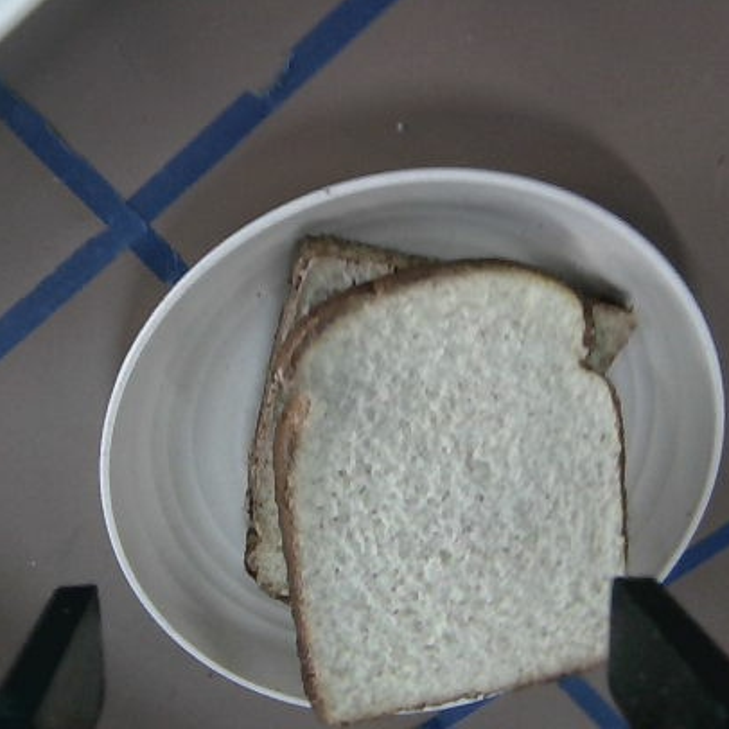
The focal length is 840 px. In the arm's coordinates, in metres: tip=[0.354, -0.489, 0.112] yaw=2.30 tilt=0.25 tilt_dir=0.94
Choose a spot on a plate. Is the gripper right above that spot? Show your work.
Plate: pixel (185, 395)
Going straight down, the gripper lands at: (313, 400)
Gap right in the image ≈ -0.038 m
Gap up in the image ≈ -0.011 m
Image right, in the arm's axes = (cos(yaw), sin(yaw)) = (cos(2.30), sin(2.30)) = (-0.666, 0.746)
Image up, in the arm's axes = (-sin(yaw), cos(yaw)) = (-0.746, -0.666)
Move = gap right × image right + gap up × image up = -0.038 × (-0.666, 0.746) + (-0.011) × (-0.746, -0.666) = (0.034, -0.021) m
Target = tip + move = (0.354, -0.489) + (0.034, -0.021) = (0.388, -0.510) m
Length of the move = √(0.034² + (-0.021)²) = 0.040 m
Lined up (within 0.02 m)? 0.040 ≥ 0.02, so no
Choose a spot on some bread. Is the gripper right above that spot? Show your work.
Bread: pixel (449, 437)
Going straight down, the gripper lands at: (313, 400)
Gap right in the image ≈ 0.039 m
Gap up in the image ≈ -0.013 m
Image right, in the arm's axes = (cos(yaw), sin(yaw)) = (cos(2.30), sin(2.30)) = (-0.666, 0.746)
Image up, in the arm's axes = (-sin(yaw), cos(yaw)) = (-0.746, -0.666)
Move = gap right × image right + gap up × image up = 0.039 × (-0.666, 0.746) + (-0.013) × (-0.746, -0.666) = (-0.016, 0.038) m
Target = tip + move = (0.354, -0.489) + (-0.016, 0.038) = (0.338, -0.451) m
Length of the move = √((-0.016)² + 0.038²) = 0.041 m
Lined up (within 0.02 m)? 0.041 ≥ 0.02, so no
